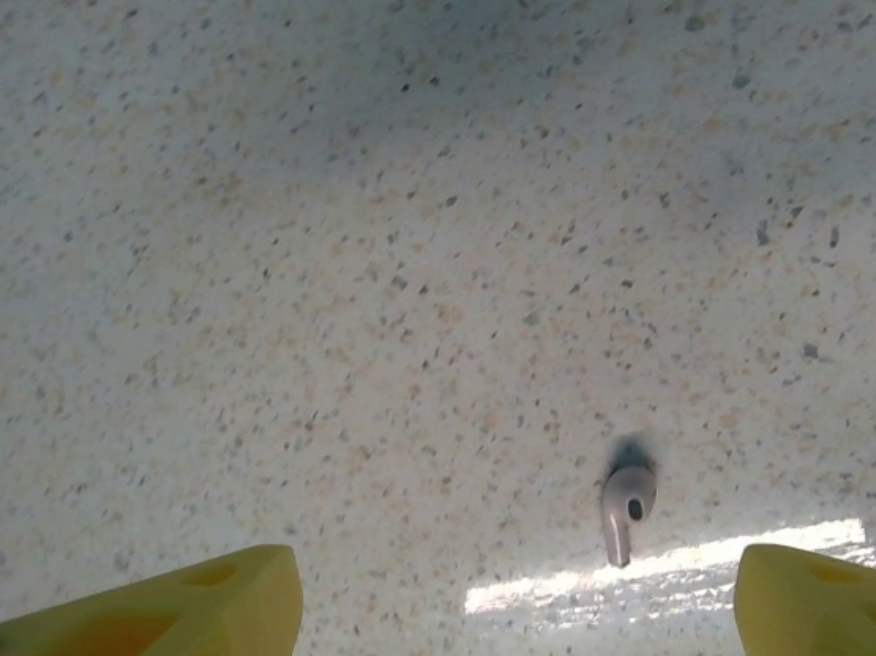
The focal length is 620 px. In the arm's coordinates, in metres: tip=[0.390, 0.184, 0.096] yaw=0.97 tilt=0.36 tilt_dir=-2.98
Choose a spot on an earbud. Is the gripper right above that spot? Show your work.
Earbud: pixel (628, 489)
Going straight down, the gripper lands at: (592, 411)
Offset right in the picture ≈ 0.011 m
Offset up in the picture ≈ -0.016 m
Picture right, in the arm's axes = (cos(yaw), sin(yaw)) = (cos(0.97), sin(0.97)) = (0.565, 0.825)
Picture up, in the arm's axes = (-sin(yaw), cos(yaw)) = (-0.825, 0.565)
Move = offset right × picture right + offset up × picture up = 0.011 × (0.565, 0.825) + (-0.016) × (-0.825, 0.565) = (0.019, 0.000) m
New position = tip + move = (0.390, 0.184) + (0.019, 0.000) = (0.409, 0.184) m
Length of the move = √(0.019² + 0.000²) = 0.019 m
Lined up (within 0.02 m)? 0.019 < 0.02, so yes
